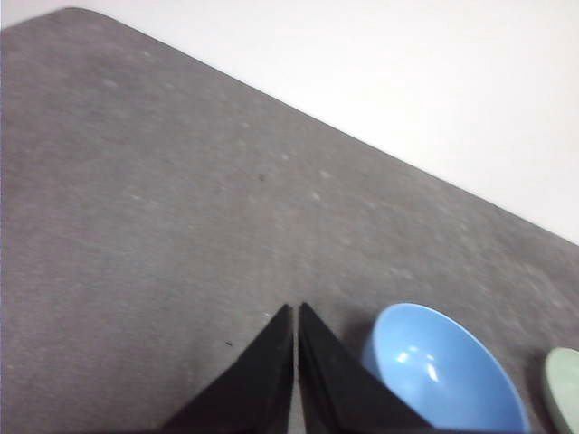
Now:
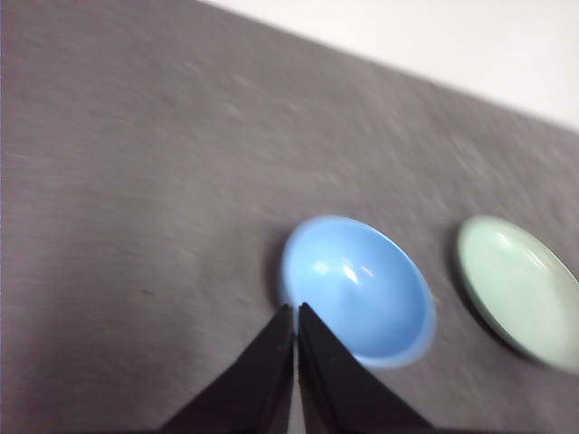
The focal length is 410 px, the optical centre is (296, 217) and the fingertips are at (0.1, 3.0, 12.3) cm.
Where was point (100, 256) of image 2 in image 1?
[190, 297]
